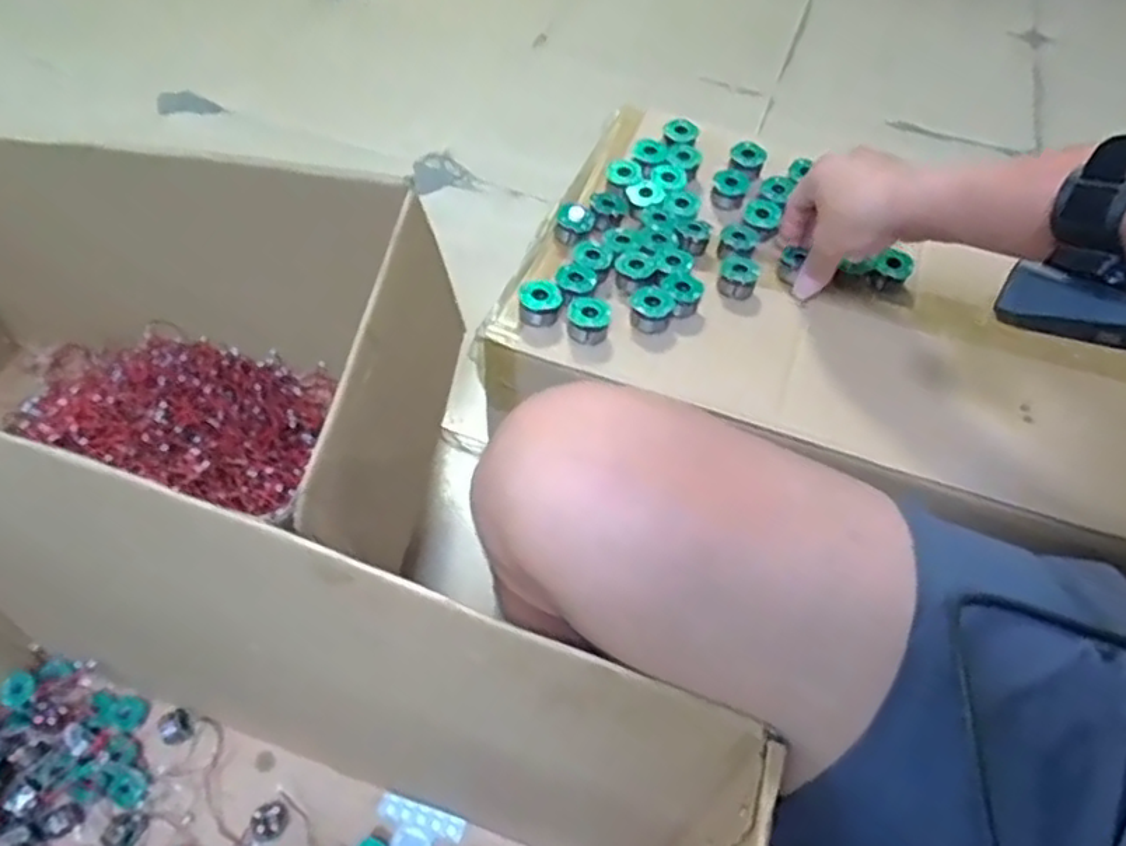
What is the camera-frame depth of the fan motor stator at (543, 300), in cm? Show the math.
Edges: (540, 279), (540, 327)
Actual size parallel to the image plane ≈ 3.5 cm
Apparent size = 327 - 279 = 48 px
Focal length ≈ 800 px
Distance = focal length · actual size / apparent size = 800 · 3.5 / 48 = 58.3 cm
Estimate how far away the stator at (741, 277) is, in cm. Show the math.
Edges: (737, 254), (737, 300)
Actual size parallel to the image plane ≈ 3.6 cm
Apparent size = 300 - 254 = 46 px
Distance = focal length · actual size / apparent size = 800 · 3.6 / 46 = 62.6 cm
